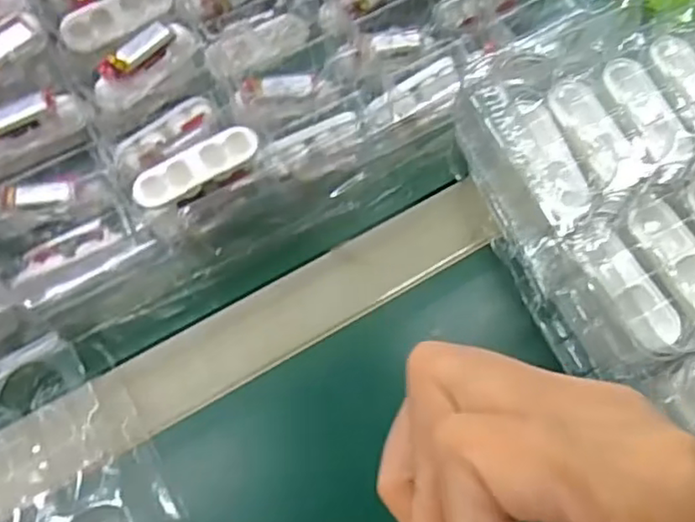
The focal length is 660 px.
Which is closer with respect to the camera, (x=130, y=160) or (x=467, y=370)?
(x=467, y=370)

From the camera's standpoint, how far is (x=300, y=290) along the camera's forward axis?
0.368 meters

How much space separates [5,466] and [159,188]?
153 millimetres

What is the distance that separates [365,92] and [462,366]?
0.263 metres

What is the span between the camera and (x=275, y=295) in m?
0.368

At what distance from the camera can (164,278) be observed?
37.7 cm

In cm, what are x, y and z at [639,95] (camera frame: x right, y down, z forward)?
(15.2, -8.6, 32.2)

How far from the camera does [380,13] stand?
405 millimetres

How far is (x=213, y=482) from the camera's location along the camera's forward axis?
13.71 inches

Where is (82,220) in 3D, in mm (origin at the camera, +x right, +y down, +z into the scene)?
(-141, -23, 386)

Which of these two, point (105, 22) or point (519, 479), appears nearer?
point (519, 479)

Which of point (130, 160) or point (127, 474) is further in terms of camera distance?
point (130, 160)

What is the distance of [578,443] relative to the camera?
128 millimetres

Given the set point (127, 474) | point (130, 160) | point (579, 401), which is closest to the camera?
point (579, 401)

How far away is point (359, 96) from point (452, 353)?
0.259 m

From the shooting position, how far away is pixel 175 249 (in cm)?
37.4

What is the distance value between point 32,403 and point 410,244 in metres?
0.207

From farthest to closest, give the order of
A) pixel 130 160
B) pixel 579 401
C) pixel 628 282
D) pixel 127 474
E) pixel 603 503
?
pixel 130 160
pixel 127 474
pixel 628 282
pixel 579 401
pixel 603 503

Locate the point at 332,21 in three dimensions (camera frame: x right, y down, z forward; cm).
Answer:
(-0.8, -14.7, 40.4)

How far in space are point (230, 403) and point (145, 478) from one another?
5.1 cm

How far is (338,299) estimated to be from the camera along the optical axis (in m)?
0.368

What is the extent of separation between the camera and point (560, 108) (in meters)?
0.320

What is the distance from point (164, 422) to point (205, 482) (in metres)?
0.036
